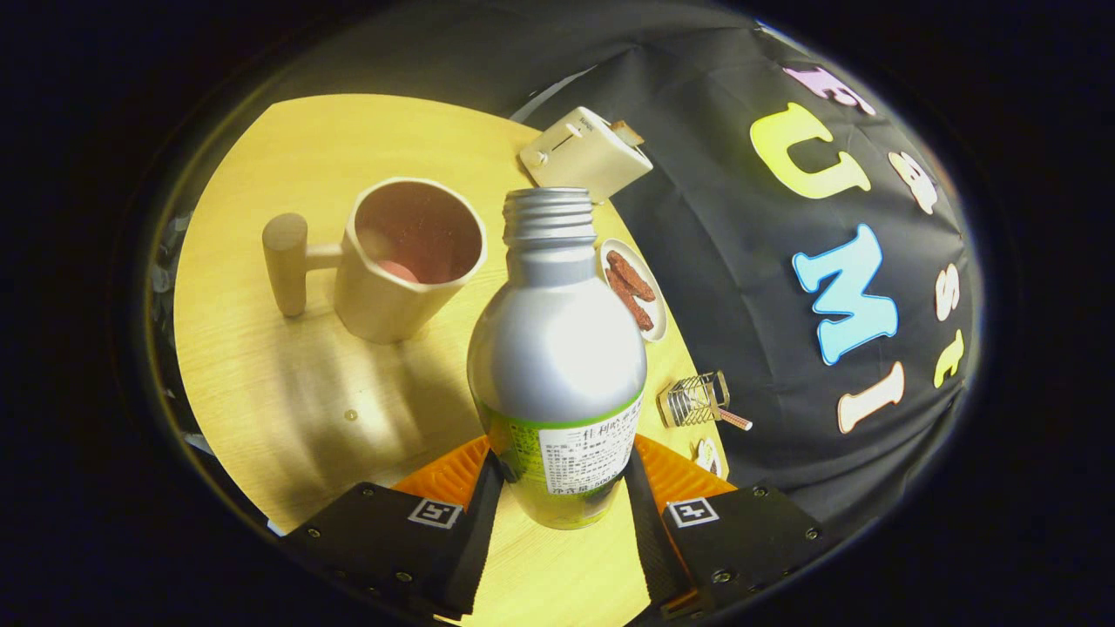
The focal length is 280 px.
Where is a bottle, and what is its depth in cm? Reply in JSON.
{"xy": [555, 347], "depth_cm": 7.3}
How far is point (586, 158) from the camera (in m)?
0.352
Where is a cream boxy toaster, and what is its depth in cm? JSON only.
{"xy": [586, 155], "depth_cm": 34.8}
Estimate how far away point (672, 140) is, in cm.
56.8
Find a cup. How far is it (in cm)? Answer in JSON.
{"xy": [408, 255], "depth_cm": 20.2}
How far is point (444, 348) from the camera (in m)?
0.222
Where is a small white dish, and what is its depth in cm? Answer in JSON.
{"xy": [613, 245], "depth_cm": 48.9}
